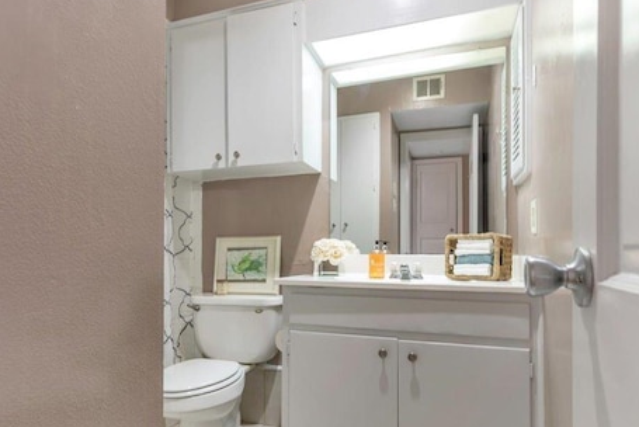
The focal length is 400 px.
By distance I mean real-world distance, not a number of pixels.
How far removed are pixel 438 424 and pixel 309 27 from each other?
1.88 meters

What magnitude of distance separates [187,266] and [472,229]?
1587 millimetres

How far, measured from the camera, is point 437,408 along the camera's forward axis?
1.43 metres

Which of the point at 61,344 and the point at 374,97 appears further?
the point at 374,97

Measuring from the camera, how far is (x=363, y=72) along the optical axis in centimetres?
226

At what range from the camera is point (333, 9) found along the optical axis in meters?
2.05

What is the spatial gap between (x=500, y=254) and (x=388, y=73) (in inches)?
45.2

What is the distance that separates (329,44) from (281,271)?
1210 millimetres

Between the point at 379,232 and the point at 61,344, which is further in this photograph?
the point at 379,232

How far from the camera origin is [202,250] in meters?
2.35

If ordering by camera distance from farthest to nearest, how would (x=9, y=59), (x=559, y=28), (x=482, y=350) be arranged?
1. (x=482, y=350)
2. (x=559, y=28)
3. (x=9, y=59)

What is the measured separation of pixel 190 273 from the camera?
7.63 feet

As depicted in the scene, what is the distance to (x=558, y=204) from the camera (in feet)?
3.77

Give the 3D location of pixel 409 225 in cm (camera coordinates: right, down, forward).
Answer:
(46, 7, 209)

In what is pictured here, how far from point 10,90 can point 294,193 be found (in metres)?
1.71

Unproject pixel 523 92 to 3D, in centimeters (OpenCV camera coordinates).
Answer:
(77, -46, 161)

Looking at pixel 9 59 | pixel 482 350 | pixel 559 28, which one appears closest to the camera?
pixel 9 59

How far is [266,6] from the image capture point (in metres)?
2.12

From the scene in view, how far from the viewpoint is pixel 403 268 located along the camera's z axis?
180cm

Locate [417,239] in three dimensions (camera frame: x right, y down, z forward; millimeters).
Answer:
(497, 140, 2078)

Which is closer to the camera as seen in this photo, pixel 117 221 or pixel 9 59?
pixel 9 59

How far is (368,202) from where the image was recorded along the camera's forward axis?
2.19 m

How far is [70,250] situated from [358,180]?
5.75 ft
